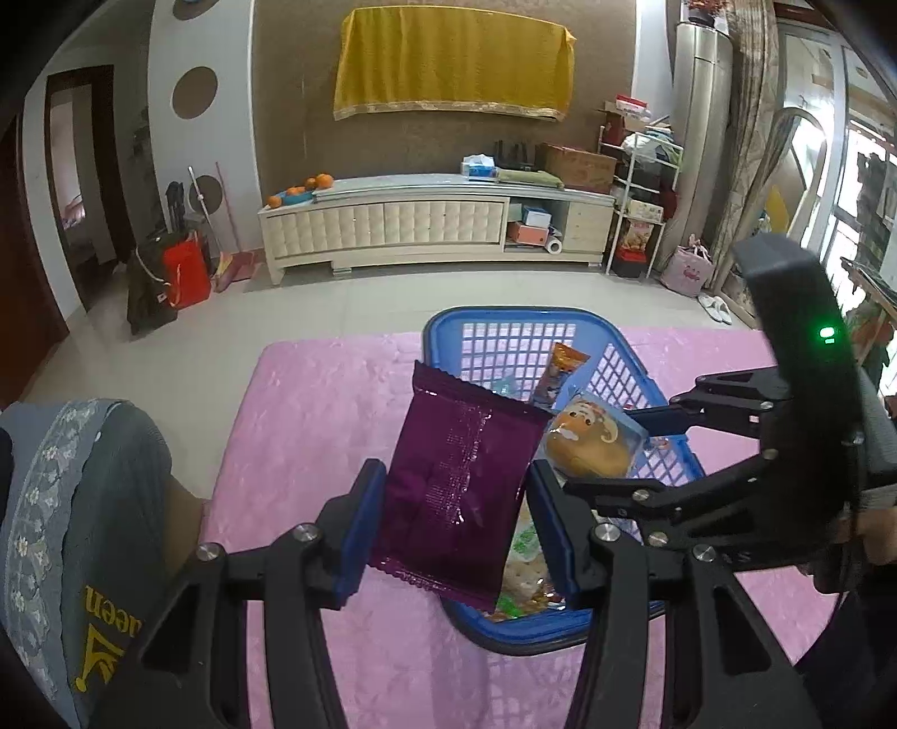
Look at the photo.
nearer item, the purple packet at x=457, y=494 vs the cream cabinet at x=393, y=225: The purple packet
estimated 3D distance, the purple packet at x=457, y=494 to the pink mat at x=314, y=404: 12 in
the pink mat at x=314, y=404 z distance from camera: 15 in
